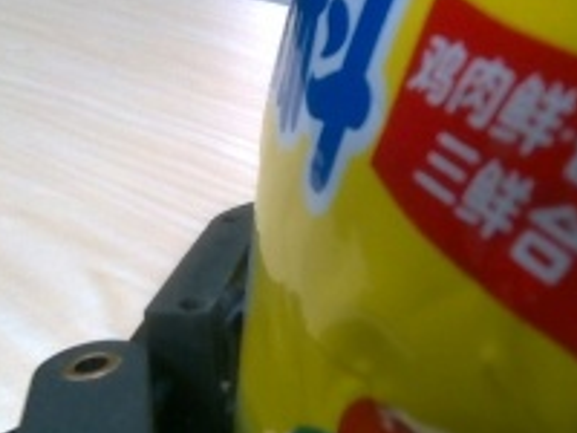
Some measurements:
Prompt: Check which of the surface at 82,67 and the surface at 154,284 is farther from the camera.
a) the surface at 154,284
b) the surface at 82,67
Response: b

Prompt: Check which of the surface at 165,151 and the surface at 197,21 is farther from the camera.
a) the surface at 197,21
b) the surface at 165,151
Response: a

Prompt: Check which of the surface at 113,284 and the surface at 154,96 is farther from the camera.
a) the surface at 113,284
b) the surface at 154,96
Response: b

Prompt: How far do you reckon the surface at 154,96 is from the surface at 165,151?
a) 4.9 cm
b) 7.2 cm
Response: b

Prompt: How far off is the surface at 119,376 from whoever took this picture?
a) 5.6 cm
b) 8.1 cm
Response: b

